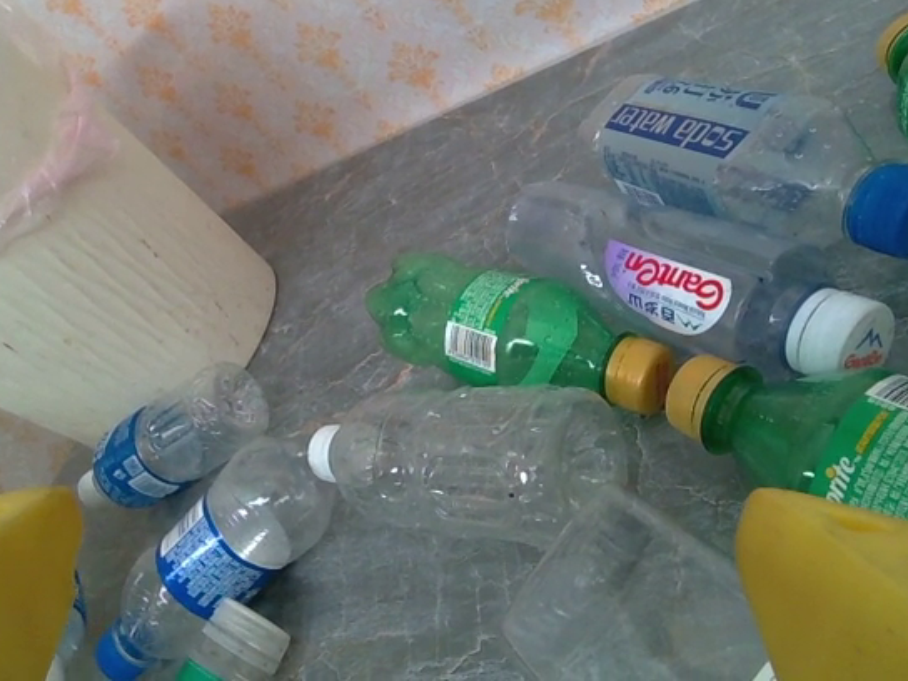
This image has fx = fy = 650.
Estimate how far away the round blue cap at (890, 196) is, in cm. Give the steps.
True size ≈ 3.2 cm
Endpoints: (890, 164), (890, 254)
Apparent size = 254 - 164 = 90 px
Distance = focal length · true size / apparent size = 650 · 3.2 / 90 = 23.1 cm
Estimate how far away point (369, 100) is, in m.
0.66
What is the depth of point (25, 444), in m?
0.70
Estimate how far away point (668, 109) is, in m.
0.30
